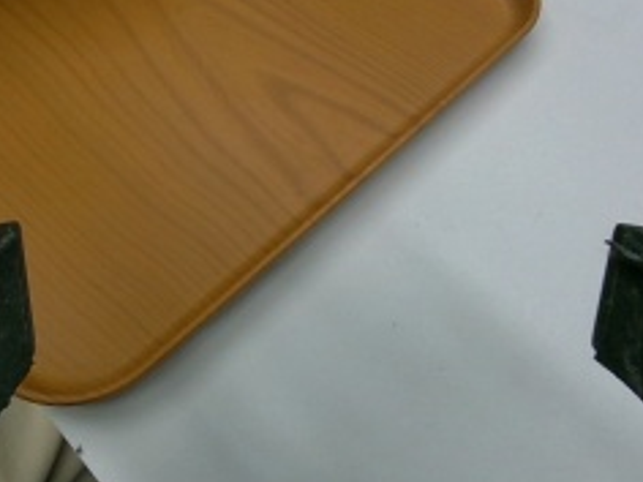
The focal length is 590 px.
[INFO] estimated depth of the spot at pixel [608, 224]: 8.8 inches
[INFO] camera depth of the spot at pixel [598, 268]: 8.5 inches
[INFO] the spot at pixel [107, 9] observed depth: 9.6 inches
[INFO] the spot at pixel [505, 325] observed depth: 7.9 inches
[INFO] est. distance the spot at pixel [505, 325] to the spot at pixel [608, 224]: 2.3 inches
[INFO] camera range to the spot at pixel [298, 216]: 8.2 inches
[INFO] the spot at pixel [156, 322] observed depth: 7.3 inches
